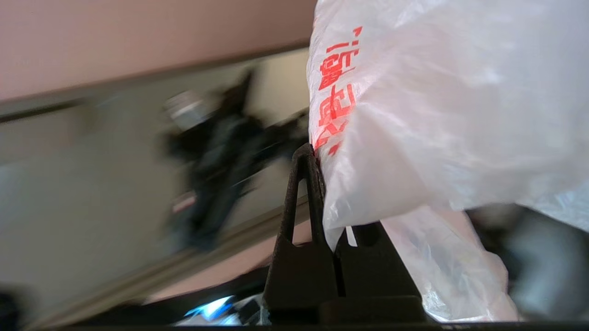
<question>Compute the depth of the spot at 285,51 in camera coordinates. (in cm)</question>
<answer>67.9</answer>
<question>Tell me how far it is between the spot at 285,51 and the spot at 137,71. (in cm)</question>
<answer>31.6</answer>
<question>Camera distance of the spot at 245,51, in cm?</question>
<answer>65.3</answer>
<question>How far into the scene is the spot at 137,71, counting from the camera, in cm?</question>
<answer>58.0</answer>
